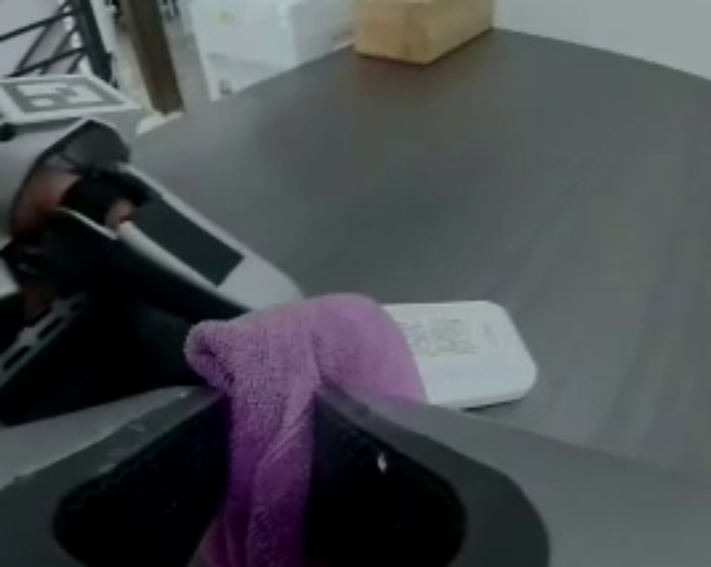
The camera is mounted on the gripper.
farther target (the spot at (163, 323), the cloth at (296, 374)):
spot at (163, 323)
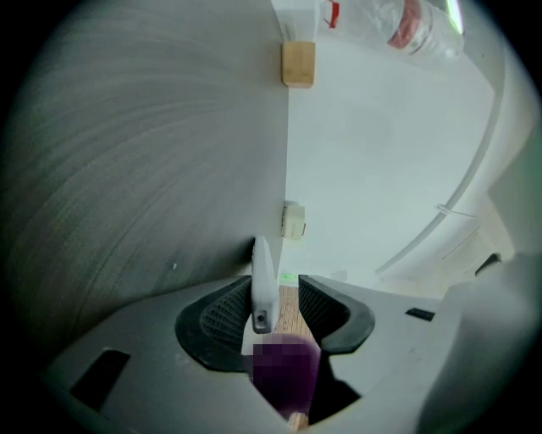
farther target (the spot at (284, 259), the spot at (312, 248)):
spot at (284, 259)
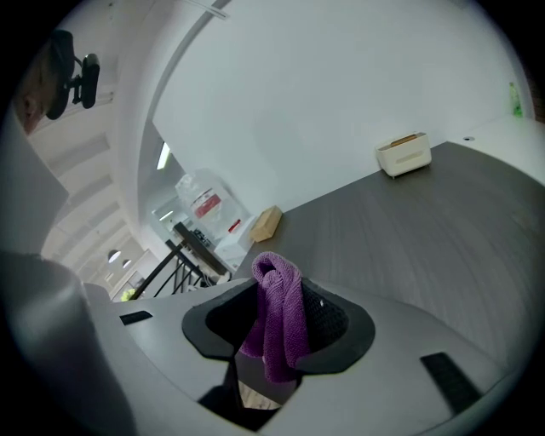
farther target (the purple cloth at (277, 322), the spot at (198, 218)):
spot at (198, 218)
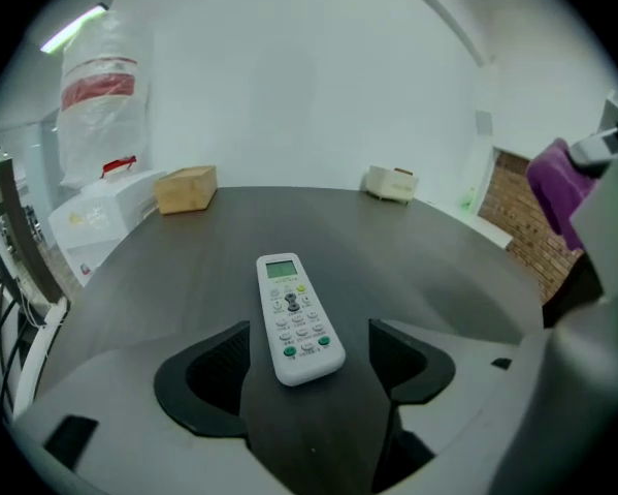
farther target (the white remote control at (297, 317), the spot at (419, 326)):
spot at (419, 326)
